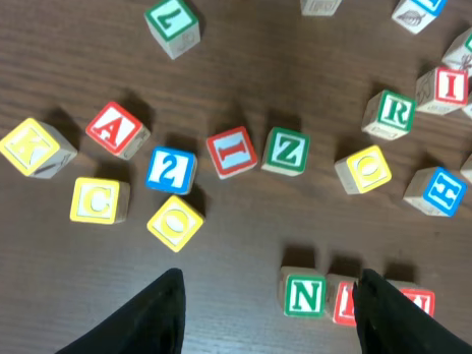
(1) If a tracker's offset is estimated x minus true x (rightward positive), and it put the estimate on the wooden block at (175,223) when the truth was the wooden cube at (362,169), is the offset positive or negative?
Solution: negative
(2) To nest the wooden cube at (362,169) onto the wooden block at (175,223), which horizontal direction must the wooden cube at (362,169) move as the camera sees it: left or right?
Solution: left
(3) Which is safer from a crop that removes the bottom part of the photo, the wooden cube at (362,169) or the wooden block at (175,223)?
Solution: the wooden cube
